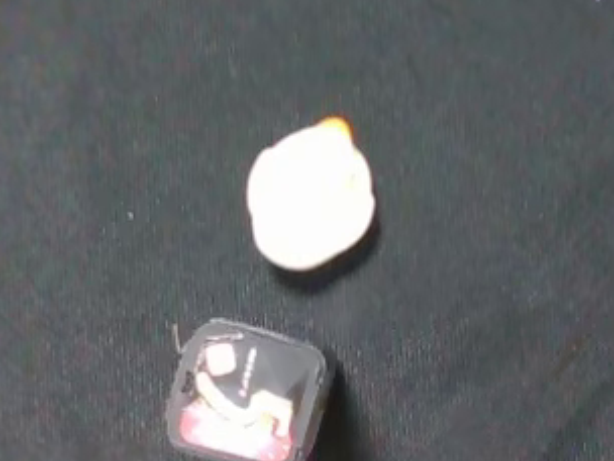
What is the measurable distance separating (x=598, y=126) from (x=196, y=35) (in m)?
0.156

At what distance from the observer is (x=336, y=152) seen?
44.0 cm

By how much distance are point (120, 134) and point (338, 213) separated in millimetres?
92

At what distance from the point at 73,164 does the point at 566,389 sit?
201 millimetres

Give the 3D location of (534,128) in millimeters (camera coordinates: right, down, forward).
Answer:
(85, -38, 456)

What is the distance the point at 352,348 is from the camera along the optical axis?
45.5cm

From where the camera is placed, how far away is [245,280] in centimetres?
46.1

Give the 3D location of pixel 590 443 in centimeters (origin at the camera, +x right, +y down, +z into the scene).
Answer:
(10.2, 7.6, 44.4)

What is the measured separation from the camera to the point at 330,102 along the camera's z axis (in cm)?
46.3

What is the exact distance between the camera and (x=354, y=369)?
45.4 cm

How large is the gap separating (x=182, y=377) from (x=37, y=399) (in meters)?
0.101

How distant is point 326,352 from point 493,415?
0.212 ft

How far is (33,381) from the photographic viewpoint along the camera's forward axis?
464mm

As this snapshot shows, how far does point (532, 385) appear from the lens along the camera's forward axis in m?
0.447

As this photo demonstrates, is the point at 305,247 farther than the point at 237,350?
Yes

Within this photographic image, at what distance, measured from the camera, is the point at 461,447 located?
0.448m

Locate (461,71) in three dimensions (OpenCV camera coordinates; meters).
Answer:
(0.058, -0.060, 0.460)

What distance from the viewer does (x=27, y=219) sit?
18.50 inches

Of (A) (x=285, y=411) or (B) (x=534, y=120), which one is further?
(B) (x=534, y=120)

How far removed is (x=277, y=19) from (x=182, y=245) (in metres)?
0.093

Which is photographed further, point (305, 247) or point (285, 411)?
point (305, 247)
